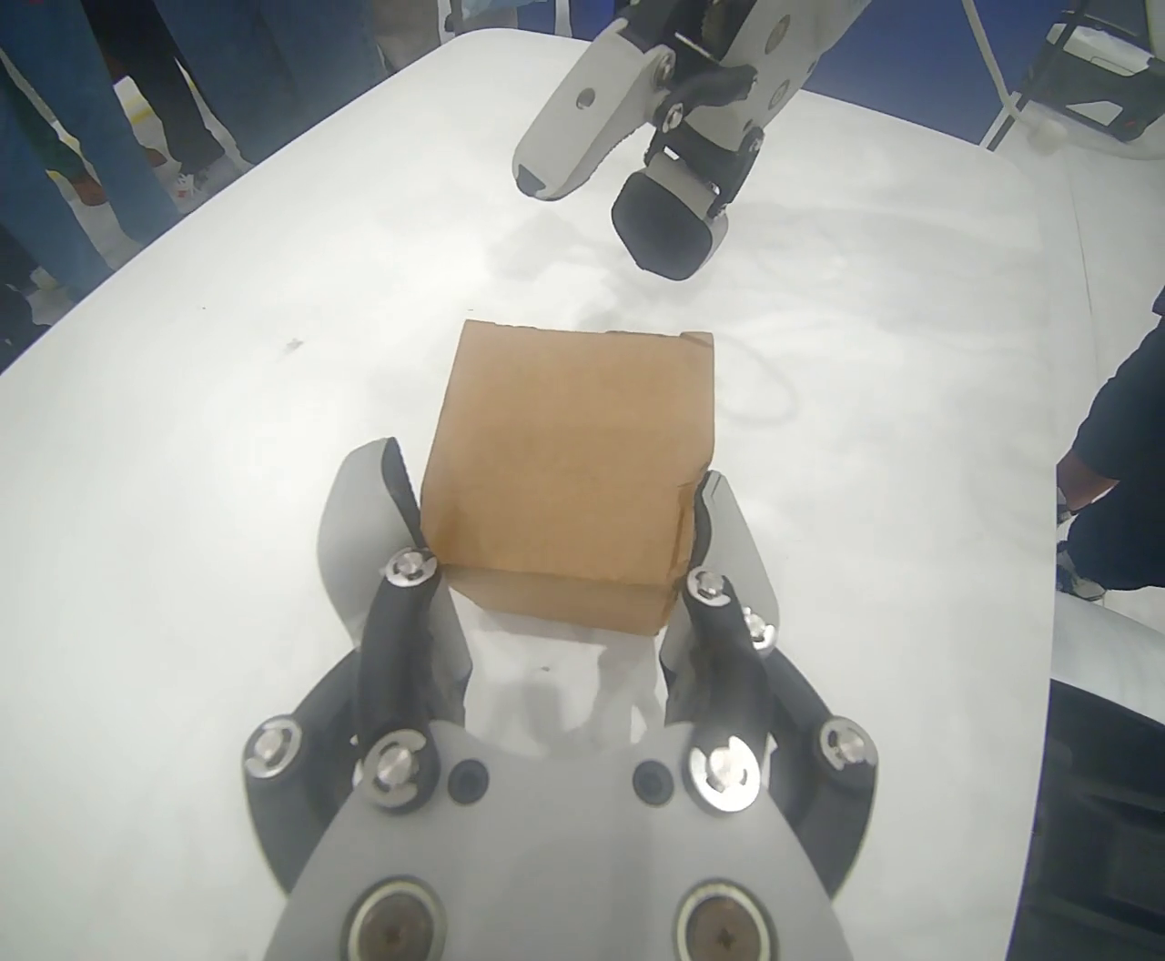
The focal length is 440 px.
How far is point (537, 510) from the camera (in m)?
0.117
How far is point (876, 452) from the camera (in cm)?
21.9
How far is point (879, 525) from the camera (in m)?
0.202
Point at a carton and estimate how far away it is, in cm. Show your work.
Position in the image: (574, 463)
Opposite edges: (433, 441), (695, 489)
Span in the image = √((695 - 433)² + (489 - 441)²) = 266 px
Real span ≈ 7.5 cm
Depth = focal length · real span / span in the image = 440 · 7.5 / 266 = 12.4 cm
